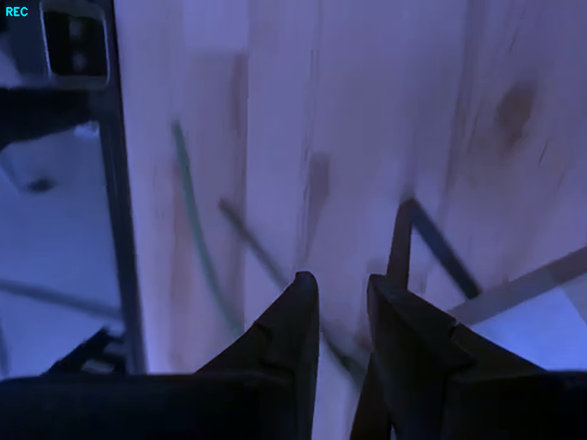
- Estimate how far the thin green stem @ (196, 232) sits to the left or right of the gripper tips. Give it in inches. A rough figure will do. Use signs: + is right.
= -4
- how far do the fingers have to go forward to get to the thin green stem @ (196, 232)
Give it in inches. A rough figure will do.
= 7
